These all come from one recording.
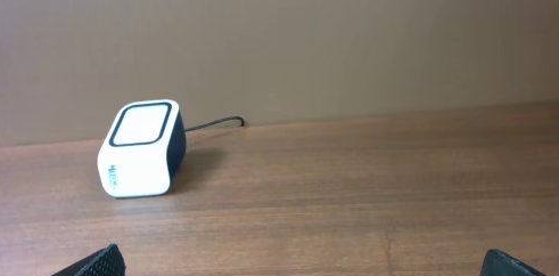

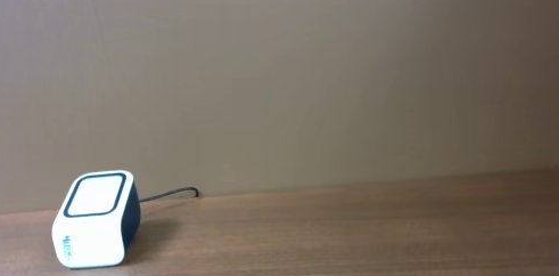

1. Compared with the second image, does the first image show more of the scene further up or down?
down
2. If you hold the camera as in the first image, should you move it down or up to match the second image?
up
